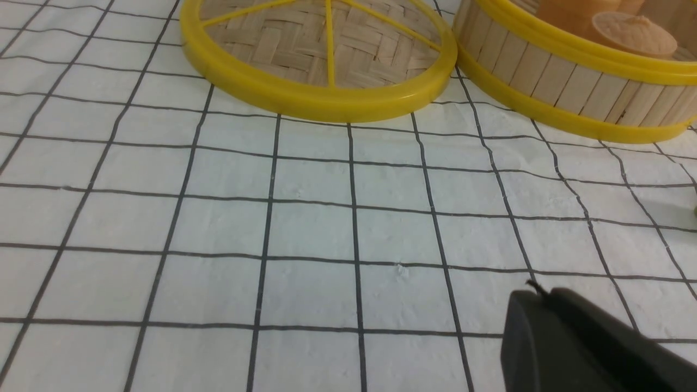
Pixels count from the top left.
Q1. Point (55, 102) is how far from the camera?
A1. 0.305 m

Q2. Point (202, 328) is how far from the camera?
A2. 0.214 m

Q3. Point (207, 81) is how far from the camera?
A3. 0.344 m

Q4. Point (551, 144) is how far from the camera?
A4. 0.352 m

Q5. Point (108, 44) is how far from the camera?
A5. 0.359 m

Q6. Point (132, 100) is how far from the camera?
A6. 0.317 m

